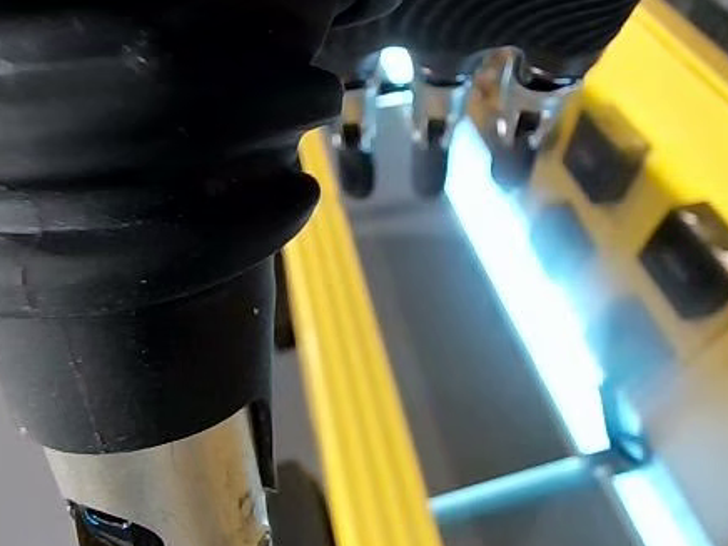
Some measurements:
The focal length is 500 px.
Q: Say which is more distant from the camera: the spot at (418,40) or the spot at (209,338).
A: The spot at (418,40)
Q: What distance is the spot at (520,37) from the camera at in meters?
A: 0.097 m
Q: Tell me the distance from the camera to the spot at (152,511). Answer in meters.
A: 0.081 m
Q: Along the viewing direction, how far away is the spot at (595,10) in meters?
A: 0.088 m
Q: How much distance lies between the spot at (520,37) and the spot at (132,433), point to point in meters?
A: 0.097 m
Q: what depth is the spot at (132,433) at
Answer in meters.
A: 0.072 m
